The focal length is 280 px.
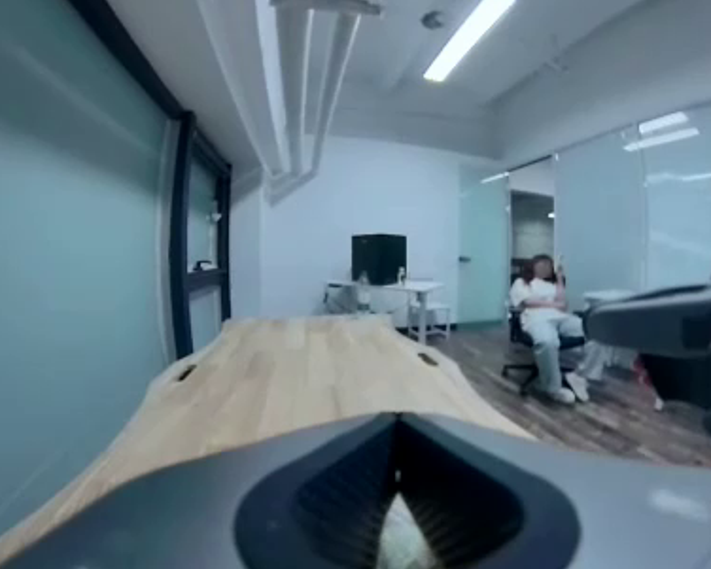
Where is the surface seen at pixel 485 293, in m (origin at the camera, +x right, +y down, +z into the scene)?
(1.915, 0.147, 3.951)

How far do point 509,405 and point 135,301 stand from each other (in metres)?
2.349

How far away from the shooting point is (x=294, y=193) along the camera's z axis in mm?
3367

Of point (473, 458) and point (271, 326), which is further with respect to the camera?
point (271, 326)

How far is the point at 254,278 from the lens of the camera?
2.353 metres

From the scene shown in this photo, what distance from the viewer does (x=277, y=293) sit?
342.3 centimetres

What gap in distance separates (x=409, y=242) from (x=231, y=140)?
2532mm

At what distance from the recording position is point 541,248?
341.4 centimetres

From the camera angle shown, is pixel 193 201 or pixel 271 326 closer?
pixel 271 326

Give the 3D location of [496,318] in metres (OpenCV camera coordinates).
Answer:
(2.155, 0.537, 4.037)

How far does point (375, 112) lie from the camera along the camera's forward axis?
345.6 cm

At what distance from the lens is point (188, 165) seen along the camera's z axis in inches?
52.29

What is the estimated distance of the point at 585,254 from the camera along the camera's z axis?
2.585m

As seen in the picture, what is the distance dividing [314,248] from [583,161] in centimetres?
336.8

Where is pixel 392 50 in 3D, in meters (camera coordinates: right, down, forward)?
(0.352, -2.669, 2.660)

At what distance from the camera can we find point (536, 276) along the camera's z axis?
2.286 meters

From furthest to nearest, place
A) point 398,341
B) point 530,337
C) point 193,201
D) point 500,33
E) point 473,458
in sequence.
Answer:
point 500,33 → point 530,337 → point 193,201 → point 398,341 → point 473,458

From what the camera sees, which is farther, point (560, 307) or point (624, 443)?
point (560, 307)

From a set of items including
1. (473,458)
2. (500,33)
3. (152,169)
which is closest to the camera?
(473,458)

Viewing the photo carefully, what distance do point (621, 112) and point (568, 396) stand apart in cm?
288.5

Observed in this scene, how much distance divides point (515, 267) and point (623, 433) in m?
3.136

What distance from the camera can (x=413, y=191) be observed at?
11.934 feet

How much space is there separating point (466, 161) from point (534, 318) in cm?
274.5
